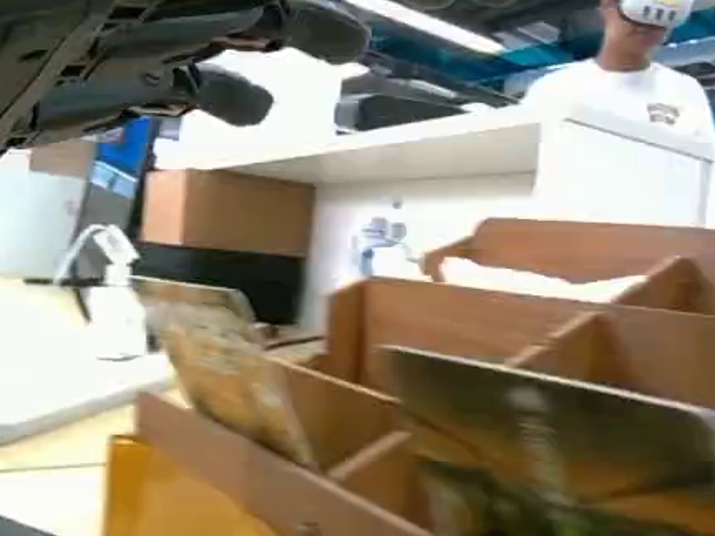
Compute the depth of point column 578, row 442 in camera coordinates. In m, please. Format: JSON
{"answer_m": 0.090}

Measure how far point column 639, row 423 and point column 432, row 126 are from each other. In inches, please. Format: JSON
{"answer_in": 24.0}

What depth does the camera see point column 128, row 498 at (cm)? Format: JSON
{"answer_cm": 21.0}

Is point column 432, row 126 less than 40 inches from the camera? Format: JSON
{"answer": true}

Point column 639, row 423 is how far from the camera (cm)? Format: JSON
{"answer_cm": 8.3}

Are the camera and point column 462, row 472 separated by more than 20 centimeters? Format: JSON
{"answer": false}

